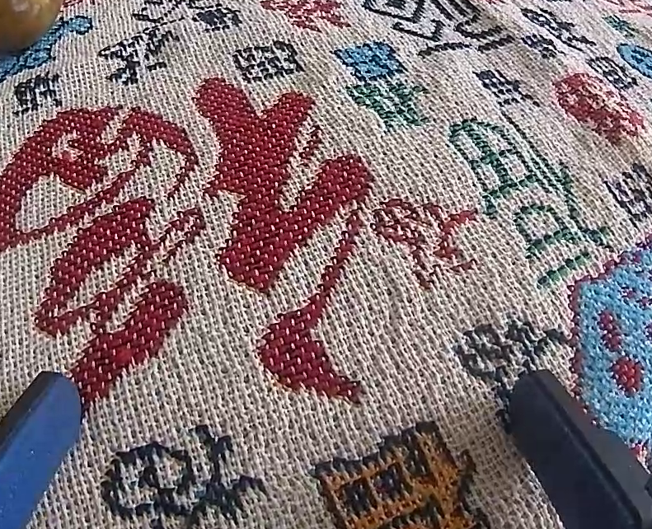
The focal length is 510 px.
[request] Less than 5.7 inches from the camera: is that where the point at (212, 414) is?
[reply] yes
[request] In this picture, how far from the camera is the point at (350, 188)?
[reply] ~5.7 inches
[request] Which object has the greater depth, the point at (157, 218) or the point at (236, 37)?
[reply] the point at (236, 37)
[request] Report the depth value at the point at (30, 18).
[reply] ~6.6 inches
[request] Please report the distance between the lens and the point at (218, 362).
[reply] ~4.6 inches
